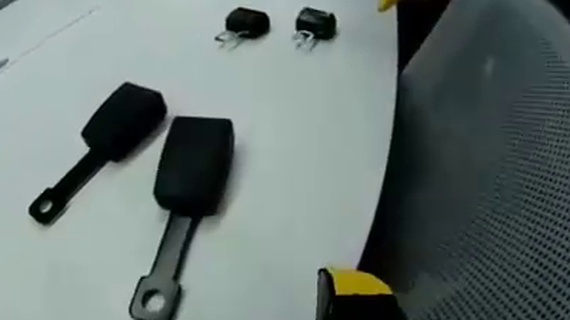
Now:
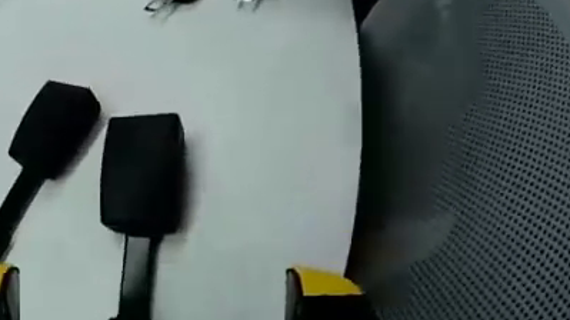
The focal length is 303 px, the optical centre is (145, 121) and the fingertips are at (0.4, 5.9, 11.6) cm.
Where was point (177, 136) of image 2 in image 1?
[228, 137]
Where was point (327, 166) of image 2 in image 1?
[354, 181]
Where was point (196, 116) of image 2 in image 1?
[247, 129]
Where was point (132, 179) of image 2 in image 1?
[186, 165]
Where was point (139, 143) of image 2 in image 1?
[195, 138]
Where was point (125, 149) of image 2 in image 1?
[183, 141]
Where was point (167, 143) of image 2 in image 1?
[219, 141]
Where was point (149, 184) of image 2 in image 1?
[200, 168]
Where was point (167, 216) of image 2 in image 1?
[210, 197]
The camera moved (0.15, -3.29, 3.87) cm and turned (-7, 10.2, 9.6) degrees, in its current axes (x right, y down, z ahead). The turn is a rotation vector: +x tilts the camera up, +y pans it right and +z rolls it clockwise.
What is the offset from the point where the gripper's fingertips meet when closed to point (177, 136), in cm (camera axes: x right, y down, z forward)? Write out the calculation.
Same point in image 1: (228, 137)
Lens distortion: small
Corrected for the turn = (228, 137) rotated by (7, -10.2, -9.6) degrees = (171, 91)
Disparity in y = 91 − 136 = -45 px
Pixels from centre = 91 − 121 = -30 px
Depth = (focal length × move down − pixels from centre × move ahead) / disparity = (303 × (-3.29) − (-30) × 3.87) / (-45) = (-996.87 − (-116.1)) / (-45) = -880.77 / (-45) = 19.6 cm
Right of the camera = (x − centre x) × depth / focal length = (177 − 145) × 19.6 / 303 = 2.1 cm
Down from the camera = (y − centre y) × depth / focal length = (136 − 121) × 19.6 / 303 = 1.0 cm
From the fingertips = (right, down, depth) − fingertips = (2.1, 1.0, 19.6) − (0.4, 5.9, 11.6) = (1.7, -4.9, 8.0) cm
Would the fingertips close on that exact spot? no
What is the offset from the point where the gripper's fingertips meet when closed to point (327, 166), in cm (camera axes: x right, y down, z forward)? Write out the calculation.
Same point in image 1: (354, 181)
Lens distortion: noticeable, but triangulation still works here
Corrected for the turn = (354, 181) rotated by (7, -10.2, -9.6) degrees = (284, 112)
Disparity in y = 112 − 166 = -54 px
Pixels from centre = 112 − 121 = -9 px
Depth = (focal length × move down − pixels from centre × move ahead) / disparity = (303 × (-3.29) − (-9) × 3.87) / (-54) = (-996.87 − (-34.83)) / (-54) = -962.04 / (-54) = 17.8 cm
Right of the camera ≈ 12.4 cm
Down from the camera ≈ 3.1 cm
From the fingertips = (right, down, depth) − fingertips = (12.4, 3.1, 17.8) − (0.4, 5.9, 11.6) = (12.0, -2.8, 6.2) cm
Would the fingertips close on that exact spot? no
